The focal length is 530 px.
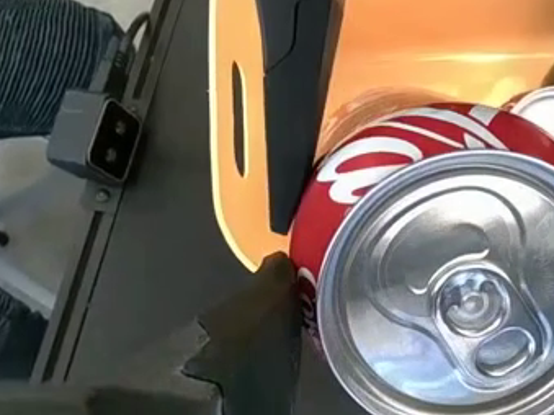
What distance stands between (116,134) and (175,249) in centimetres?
8.0

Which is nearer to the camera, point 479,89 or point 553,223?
point 553,223

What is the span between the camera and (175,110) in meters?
0.380

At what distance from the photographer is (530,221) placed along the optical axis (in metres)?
0.081

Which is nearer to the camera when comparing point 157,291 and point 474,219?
point 474,219

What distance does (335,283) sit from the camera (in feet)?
0.290

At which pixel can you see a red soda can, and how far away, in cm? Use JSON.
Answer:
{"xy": [456, 276], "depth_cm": 8.5}

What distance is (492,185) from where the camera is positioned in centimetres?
8.1

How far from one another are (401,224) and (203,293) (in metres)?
0.273

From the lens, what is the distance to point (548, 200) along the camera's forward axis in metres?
0.080

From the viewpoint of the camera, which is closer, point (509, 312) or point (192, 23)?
point (509, 312)

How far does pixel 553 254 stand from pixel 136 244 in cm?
30.8

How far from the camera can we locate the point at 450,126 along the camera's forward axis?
88 millimetres

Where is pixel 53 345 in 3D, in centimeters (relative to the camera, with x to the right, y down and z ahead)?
(-13.0, 8.1, 34.7)

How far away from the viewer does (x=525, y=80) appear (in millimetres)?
344

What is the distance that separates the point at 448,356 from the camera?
8.6 cm

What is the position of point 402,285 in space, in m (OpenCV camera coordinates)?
(0.021, 0.013, 0.087)

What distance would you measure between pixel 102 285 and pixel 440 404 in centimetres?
30.0
